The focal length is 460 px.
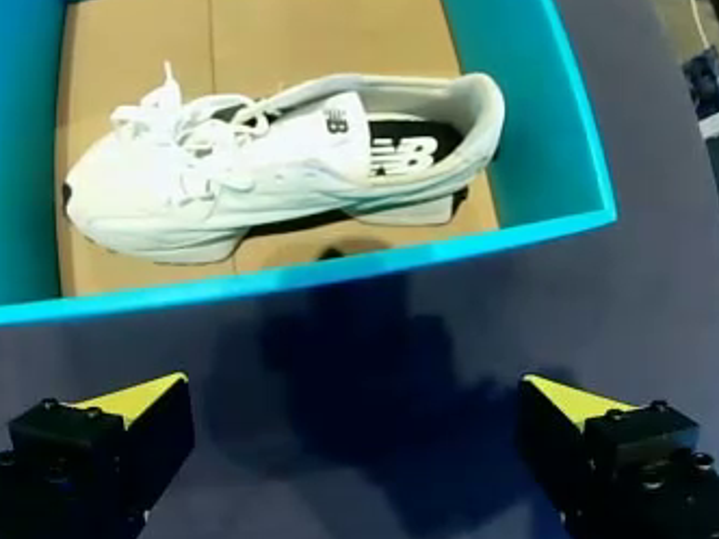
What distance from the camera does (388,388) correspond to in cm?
34.1

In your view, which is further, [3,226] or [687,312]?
[687,312]

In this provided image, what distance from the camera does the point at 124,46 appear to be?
0.32 meters

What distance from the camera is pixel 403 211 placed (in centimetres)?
33.5

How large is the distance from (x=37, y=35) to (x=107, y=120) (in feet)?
0.32

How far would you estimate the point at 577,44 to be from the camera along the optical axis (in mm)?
394

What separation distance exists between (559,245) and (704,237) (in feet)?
0.71

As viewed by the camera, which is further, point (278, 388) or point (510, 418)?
point (510, 418)

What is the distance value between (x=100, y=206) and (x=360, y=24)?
0.26 metres

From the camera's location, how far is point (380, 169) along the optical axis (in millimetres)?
304

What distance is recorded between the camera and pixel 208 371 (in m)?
0.32

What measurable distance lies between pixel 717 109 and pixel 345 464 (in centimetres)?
146.3

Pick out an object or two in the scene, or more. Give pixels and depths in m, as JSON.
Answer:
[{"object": "shoe", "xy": [286, 165], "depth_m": 0.229}]

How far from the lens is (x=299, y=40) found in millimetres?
341

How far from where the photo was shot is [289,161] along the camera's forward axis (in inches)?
8.96

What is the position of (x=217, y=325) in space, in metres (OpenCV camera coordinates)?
(-0.104, 0.043, 0.325)

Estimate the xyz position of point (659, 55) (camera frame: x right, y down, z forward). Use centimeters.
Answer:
(36.3, -24.5, 41.5)

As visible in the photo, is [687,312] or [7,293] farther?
[687,312]
